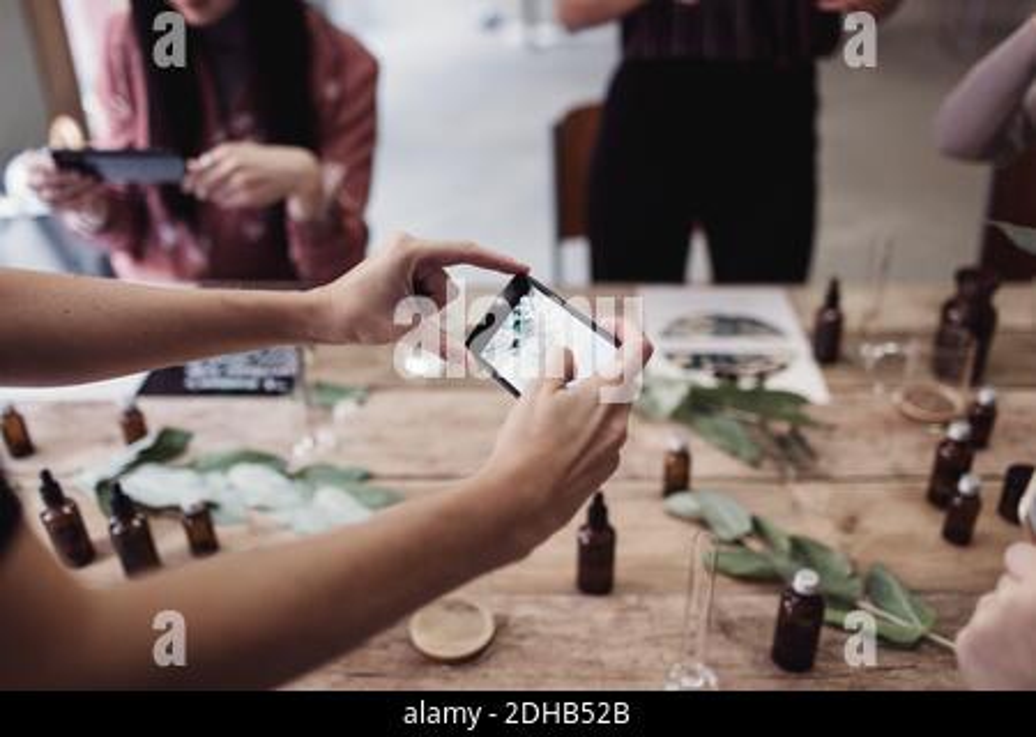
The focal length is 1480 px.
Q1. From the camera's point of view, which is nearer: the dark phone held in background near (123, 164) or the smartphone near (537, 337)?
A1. the smartphone

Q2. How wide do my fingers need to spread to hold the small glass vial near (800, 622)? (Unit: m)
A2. approx. 0.04m

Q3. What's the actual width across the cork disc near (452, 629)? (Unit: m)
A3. approx. 0.07m

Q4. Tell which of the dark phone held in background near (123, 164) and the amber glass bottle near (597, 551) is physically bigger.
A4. the dark phone held in background

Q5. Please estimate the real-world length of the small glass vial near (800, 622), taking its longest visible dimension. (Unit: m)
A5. approx. 0.09m

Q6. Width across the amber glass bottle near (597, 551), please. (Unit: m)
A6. approx. 0.03m

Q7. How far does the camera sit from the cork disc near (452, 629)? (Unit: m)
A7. approx. 1.30m

